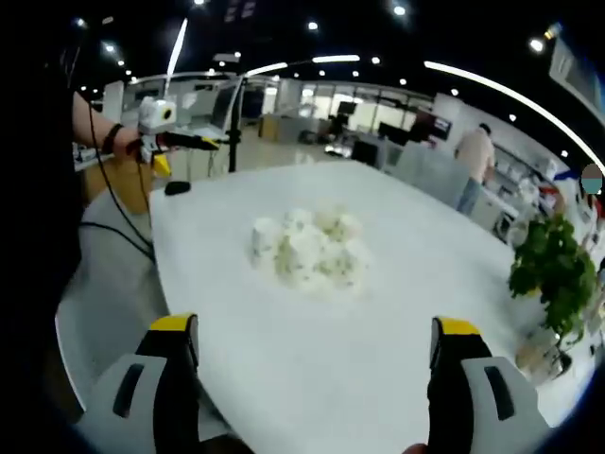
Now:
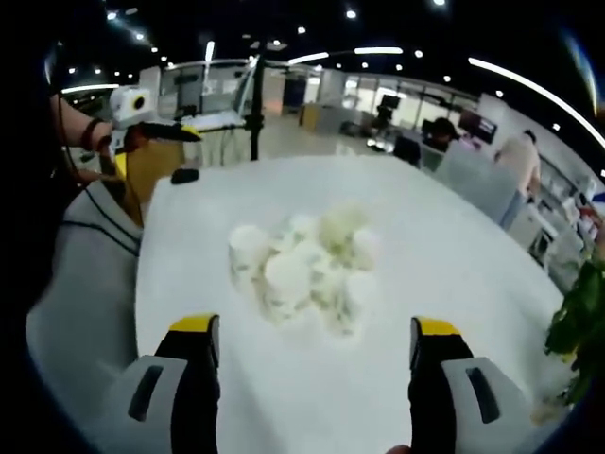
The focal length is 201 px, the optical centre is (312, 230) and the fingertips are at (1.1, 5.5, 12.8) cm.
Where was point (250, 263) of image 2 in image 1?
[273, 244]
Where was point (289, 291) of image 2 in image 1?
[308, 257]
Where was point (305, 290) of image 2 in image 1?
[317, 257]
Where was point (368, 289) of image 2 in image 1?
[360, 249]
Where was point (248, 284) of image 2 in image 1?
[269, 262]
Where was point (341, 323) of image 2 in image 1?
[345, 276]
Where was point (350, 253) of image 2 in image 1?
[339, 232]
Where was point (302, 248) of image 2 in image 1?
[307, 230]
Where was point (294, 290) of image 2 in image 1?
[311, 256]
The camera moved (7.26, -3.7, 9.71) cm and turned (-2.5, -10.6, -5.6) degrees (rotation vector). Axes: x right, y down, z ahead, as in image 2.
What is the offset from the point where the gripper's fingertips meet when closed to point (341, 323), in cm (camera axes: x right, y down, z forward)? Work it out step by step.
Match in image 1: (345, 276)
Lens distortion: too large to triangulate
Depth by eye ~ 21.7 cm
Right of the camera ~ 3.4 cm
Down from the camera ~ 10.9 cm
Offset = (right, down, depth) - fingertips = (3.4, 10.9, 21.7) - (1.1, 5.5, 12.8) = (2.3, 5.4, 8.9) cm
Between the fingers? no
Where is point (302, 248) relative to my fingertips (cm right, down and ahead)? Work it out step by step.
Match in image 1: (307, 230)
Lens distortion: small
Corrected for the turn = (307, 230) rotated by (2.5, 10.6, 5.6) degrees = (345, 223)
Shift in x = 345 - 302 = 43 px
Pixels from centre = 345 - 312 = 33 px
Depth = (focal length * move right - pixels from centre * move ahead) / shift = (201 * 7.26 - 33 * 9.71) / 43 = (1459.26 - 320.43) / 43 = 1138.83 / 43 = 26.5 cm
Right of the camera = (x - centre x) * depth / focal length = (302 - 312) * 26.5 / 201 = -1.3 cm
Down from the camera = (y - centre y) * depth / focal length = (248 - 230) * 26.5 / 201 = 2.4 cm
Offset = (right, down, depth) - fingertips = (-1.3, 2.4, 26.5) - (1.1, 5.5, 12.8) = (-2.4, -3.1, 13.7) cm
Between the fingers? no
